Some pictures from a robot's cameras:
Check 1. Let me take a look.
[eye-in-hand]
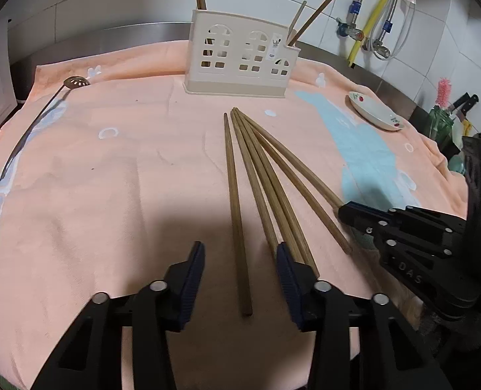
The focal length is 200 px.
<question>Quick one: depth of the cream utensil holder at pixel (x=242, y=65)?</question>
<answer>It's about 0.279 metres away.</answer>
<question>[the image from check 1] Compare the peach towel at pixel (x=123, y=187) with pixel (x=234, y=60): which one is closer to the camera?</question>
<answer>The peach towel at pixel (x=123, y=187) is the nearer one.</answer>
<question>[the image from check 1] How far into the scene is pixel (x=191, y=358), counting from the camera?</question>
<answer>Depth: 0.087 metres.</answer>
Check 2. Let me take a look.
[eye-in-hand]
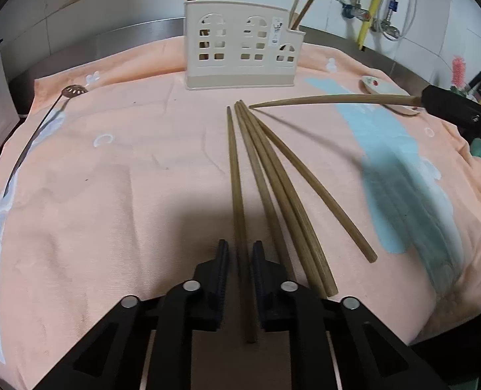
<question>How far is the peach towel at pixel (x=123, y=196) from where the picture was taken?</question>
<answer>I'd say 0.142 metres.</answer>
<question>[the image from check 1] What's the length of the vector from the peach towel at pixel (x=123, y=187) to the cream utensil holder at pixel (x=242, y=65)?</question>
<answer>Somewhere around 0.259 metres.</answer>
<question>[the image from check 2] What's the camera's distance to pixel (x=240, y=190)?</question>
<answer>Estimated at 0.156 metres.</answer>
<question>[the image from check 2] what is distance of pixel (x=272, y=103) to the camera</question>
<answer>I'd estimate 0.236 metres.</answer>
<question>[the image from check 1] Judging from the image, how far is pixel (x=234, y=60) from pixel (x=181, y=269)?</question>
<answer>That's roughly 0.305 metres.</answer>
